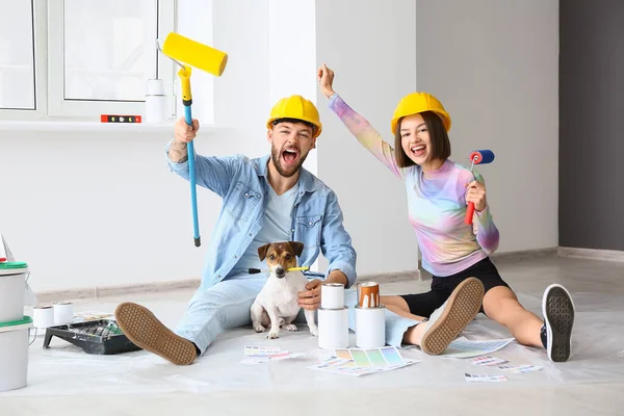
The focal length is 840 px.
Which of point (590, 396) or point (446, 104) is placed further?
point (446, 104)

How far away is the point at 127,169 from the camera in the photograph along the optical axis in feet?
15.2

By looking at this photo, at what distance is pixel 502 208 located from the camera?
6.17m

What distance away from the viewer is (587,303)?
401 cm

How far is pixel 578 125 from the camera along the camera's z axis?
627 centimetres

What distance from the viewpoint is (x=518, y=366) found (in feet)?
8.59

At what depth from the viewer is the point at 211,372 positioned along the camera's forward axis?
2555mm

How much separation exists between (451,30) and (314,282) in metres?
3.27

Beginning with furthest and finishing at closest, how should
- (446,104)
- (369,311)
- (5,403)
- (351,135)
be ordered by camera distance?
(446,104) → (351,135) → (369,311) → (5,403)

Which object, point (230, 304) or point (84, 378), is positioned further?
point (230, 304)

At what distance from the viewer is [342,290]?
2.88 metres

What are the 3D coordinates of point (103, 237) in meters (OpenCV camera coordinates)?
(-1.13, 0.16, 4.58)

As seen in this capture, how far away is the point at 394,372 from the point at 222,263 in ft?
3.18

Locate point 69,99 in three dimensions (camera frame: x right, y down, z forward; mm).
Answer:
(-1378, -617, 4781)

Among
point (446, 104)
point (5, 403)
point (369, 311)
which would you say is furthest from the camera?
point (446, 104)

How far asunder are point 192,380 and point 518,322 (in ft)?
3.82

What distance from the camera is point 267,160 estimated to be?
132 inches

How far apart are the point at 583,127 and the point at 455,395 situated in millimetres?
4383

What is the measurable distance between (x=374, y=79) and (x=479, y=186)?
82.5 inches

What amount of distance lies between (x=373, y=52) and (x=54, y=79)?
1.82m

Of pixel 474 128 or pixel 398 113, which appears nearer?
pixel 398 113

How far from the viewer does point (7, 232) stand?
4.34 metres

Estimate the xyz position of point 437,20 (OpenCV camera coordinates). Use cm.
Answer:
(85, -127, 569)
